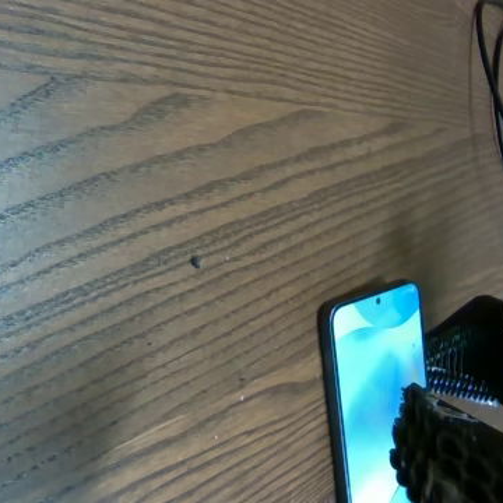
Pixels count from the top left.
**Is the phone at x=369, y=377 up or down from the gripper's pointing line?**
down

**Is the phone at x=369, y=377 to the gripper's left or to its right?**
right

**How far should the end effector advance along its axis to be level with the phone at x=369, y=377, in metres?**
0.113 metres

